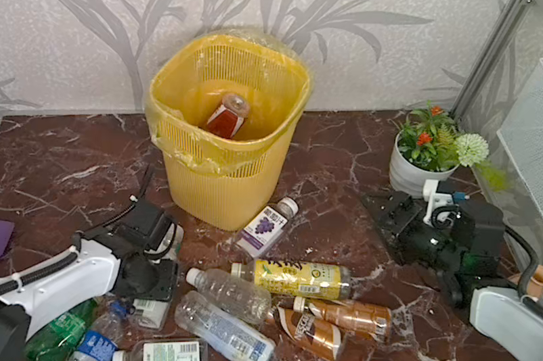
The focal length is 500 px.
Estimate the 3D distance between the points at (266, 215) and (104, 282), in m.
0.453
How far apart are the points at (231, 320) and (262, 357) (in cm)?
7.8
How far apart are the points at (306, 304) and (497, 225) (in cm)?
34.6
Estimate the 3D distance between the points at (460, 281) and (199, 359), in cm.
42.0
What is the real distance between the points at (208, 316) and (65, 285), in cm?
36.3
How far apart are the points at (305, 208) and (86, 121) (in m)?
0.564
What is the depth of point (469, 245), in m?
0.693
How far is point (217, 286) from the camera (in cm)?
86.9
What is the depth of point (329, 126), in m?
1.214
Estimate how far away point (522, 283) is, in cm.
63.6
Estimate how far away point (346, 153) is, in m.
1.156
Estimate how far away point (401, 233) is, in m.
0.774
